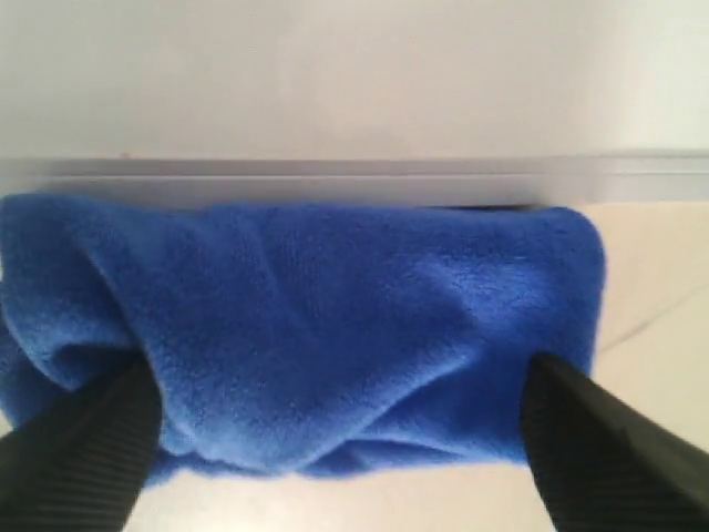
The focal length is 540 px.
Prompt: Find: distance between gripper tips and the blue cloth at pixel (x=321, y=340). (Unit: cm)
Response: 2 centimetres

